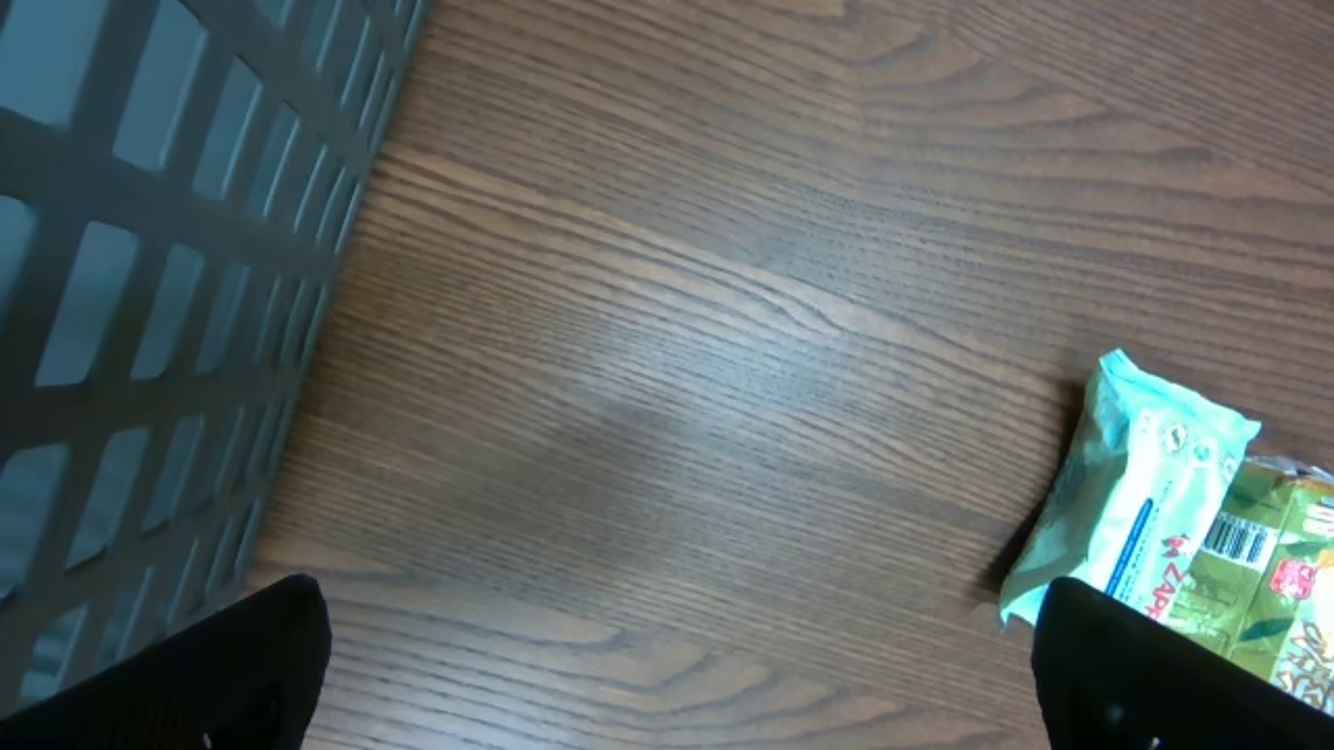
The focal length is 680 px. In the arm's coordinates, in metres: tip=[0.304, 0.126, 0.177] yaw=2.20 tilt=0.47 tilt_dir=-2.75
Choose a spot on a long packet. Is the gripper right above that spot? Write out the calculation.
Long packet: pixel (1155, 455)
Where the gripper would land: (612, 457)
Offset right in the image ≈ 0.220 m
Offset up in the image ≈ 0.005 m
Image right, in the arm's axes = (cos(yaw), sin(yaw)) = (cos(2.20), sin(2.20)) = (-0.589, 0.808)
Image up, in the arm's axes = (-sin(yaw), cos(yaw)) = (-0.808, -0.589)
Move = offset right × image right + offset up × image up = 0.220 × (-0.589, 0.808) + 0.005 × (-0.808, -0.589) = (-0.134, 0.175) m
New position = tip + move = (0.304, 0.126) + (-0.134, 0.175) = (0.170, 0.301) m
Distance to move = √((-0.134)² + 0.175²) = 0.220 m
Lined up (within 0.02 m)? 0.220 ≥ 0.02, so no
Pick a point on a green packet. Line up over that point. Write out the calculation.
Green packet: pixel (1253, 611)
Where the gripper would land: (612, 457)
Offset right in the image ≈ 0.277 m
Offset up in the image ≈ -0.064 m
Image right, in the arm's axes = (cos(yaw), sin(yaw)) = (cos(2.20), sin(2.20)) = (-0.589, 0.808)
Image up, in the arm's axes = (-sin(yaw), cos(yaw)) = (-0.808, -0.589)
Move = offset right × image right + offset up × image up = 0.277 × (-0.589, 0.808) + (-0.064) × (-0.808, -0.589) = (-0.111, 0.262) m
New position = tip + move = (0.304, 0.126) + (-0.111, 0.262) = (0.193, 0.388) m
Distance to move = √((-0.111)² + 0.262²) = 0.285 m
Already lined up (within 0.02 m)? 0.285 ≥ 0.02, so no
